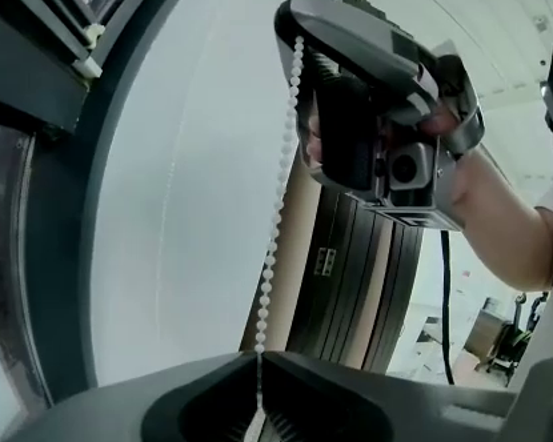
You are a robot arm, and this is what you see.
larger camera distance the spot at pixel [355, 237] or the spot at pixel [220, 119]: The spot at pixel [355, 237].
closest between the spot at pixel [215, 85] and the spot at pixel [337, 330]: The spot at pixel [215, 85].
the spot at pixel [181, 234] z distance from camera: 9.5 inches.
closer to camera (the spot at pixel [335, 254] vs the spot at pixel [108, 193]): The spot at pixel [108, 193].
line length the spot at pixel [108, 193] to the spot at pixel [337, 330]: 23.4 inches.
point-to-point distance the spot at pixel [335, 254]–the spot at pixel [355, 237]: 6.2 inches.
